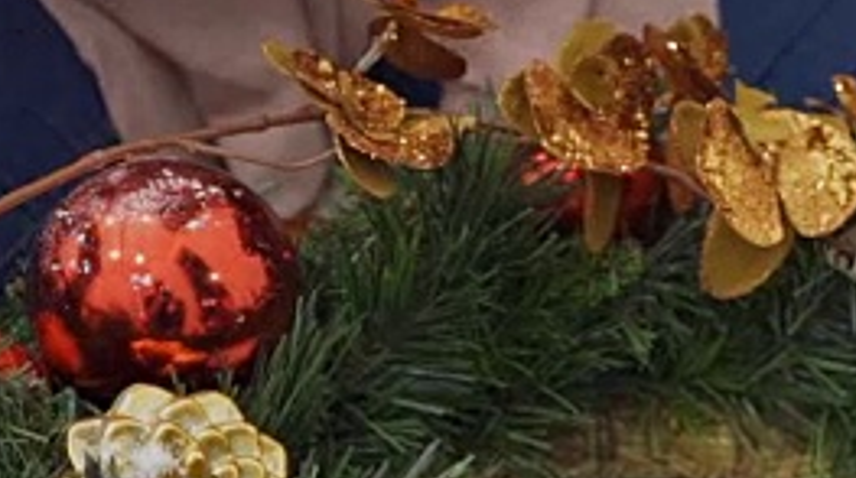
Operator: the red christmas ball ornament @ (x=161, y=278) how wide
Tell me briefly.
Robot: Around 7.4 centimetres across.
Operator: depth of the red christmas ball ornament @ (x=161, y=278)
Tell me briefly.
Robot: The red christmas ball ornament @ (x=161, y=278) sits about 99.9 centimetres away.
